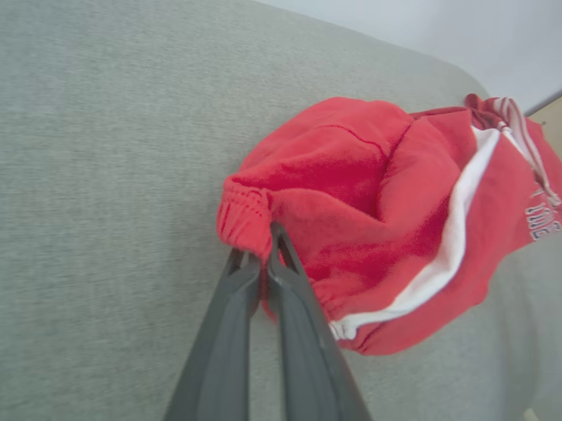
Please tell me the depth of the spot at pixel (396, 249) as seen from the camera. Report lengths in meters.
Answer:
Its depth is about 0.141 meters.
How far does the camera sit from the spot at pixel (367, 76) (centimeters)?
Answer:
It's 33.0 centimeters away.
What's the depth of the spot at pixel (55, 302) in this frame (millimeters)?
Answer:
I'd say 112 millimeters.
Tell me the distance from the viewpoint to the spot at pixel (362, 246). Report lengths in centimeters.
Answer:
About 13.7 centimeters from the camera.
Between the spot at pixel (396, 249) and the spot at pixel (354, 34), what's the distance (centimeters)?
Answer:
About 34.7 centimeters apart.
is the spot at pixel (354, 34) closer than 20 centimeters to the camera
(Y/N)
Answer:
N
